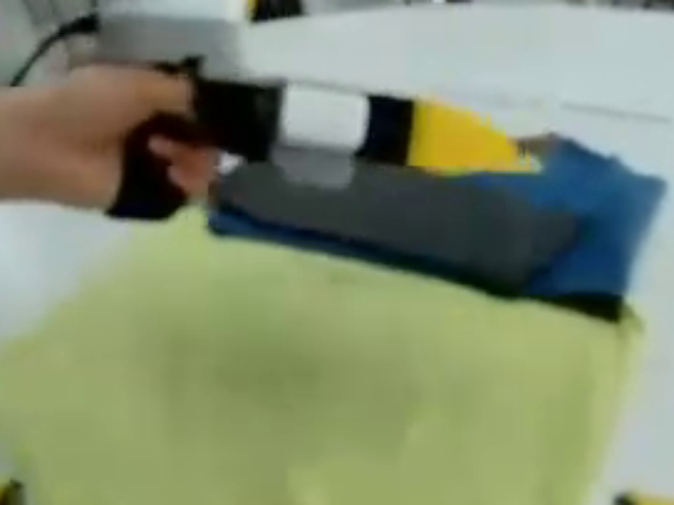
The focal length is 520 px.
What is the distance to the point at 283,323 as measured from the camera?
276mm

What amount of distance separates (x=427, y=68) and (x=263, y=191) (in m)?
0.254

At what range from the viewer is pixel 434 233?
0.298m

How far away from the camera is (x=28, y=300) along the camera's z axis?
36.7 centimetres

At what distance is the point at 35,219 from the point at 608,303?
1.737 feet

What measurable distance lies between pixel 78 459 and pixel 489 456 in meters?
0.197

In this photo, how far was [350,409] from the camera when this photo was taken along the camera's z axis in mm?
221

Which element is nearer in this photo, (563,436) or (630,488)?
(630,488)

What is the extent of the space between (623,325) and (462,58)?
15.60 inches

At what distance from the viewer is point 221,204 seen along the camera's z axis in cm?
39.5

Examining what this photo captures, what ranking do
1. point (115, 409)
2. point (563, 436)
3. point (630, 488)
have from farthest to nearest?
point (115, 409) → point (563, 436) → point (630, 488)

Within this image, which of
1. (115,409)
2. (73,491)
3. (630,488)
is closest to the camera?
(630,488)

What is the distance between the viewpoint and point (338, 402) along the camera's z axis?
0.226 m

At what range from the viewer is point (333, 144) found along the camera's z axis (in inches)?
8.08

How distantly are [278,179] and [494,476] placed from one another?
276mm

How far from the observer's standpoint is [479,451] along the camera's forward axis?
0.188 meters

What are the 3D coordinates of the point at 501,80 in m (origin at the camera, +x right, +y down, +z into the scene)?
(0.155, -0.159, 0.453)

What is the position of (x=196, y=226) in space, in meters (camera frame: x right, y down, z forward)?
(-0.105, -0.019, 0.382)

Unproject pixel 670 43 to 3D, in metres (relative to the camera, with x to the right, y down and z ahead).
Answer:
(0.361, -0.222, 0.446)

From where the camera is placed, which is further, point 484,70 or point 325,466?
point 484,70

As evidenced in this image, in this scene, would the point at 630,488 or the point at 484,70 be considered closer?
the point at 630,488

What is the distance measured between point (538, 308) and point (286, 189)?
208 millimetres

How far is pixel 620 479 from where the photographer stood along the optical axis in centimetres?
16.0
